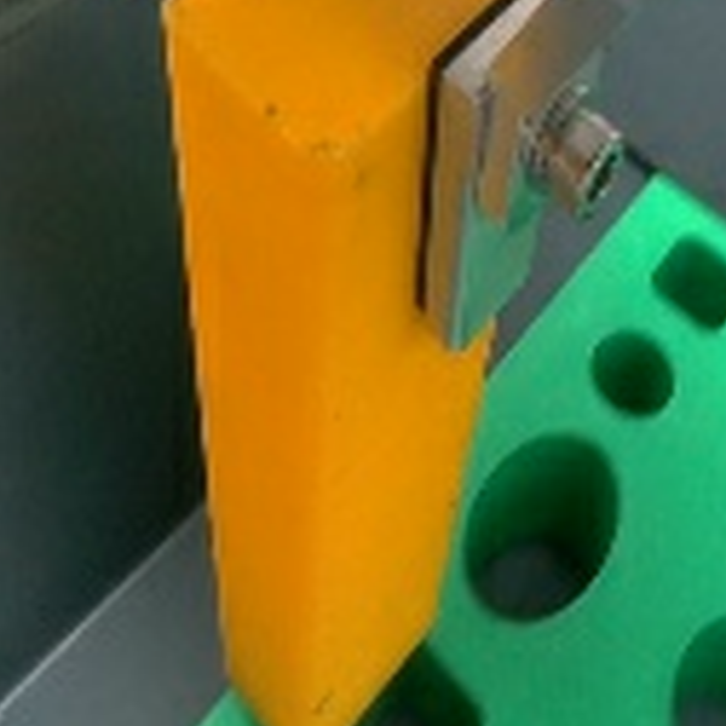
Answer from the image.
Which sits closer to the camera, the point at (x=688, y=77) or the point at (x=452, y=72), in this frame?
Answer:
point at (x=452, y=72)
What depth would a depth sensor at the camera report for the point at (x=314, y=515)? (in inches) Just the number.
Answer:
6
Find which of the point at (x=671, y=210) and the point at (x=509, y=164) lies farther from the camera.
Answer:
point at (x=671, y=210)
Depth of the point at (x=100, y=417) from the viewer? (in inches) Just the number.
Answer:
11
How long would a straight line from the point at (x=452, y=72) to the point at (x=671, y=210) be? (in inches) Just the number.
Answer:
9
